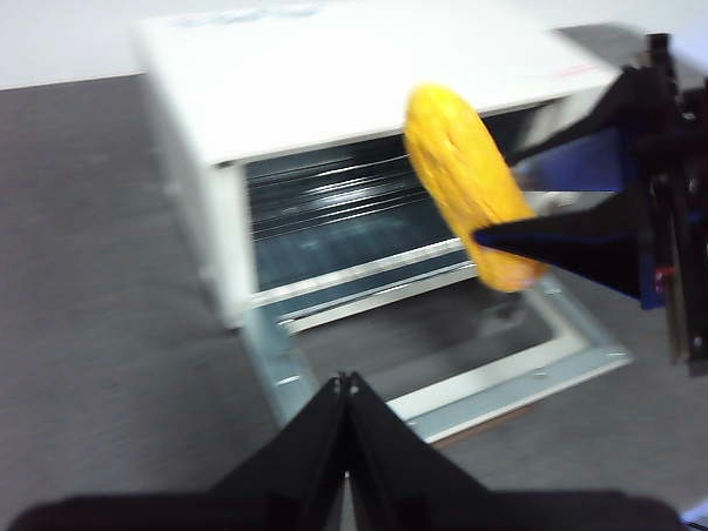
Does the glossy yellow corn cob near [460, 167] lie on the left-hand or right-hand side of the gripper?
right

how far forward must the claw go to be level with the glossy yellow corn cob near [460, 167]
around 18.2 cm

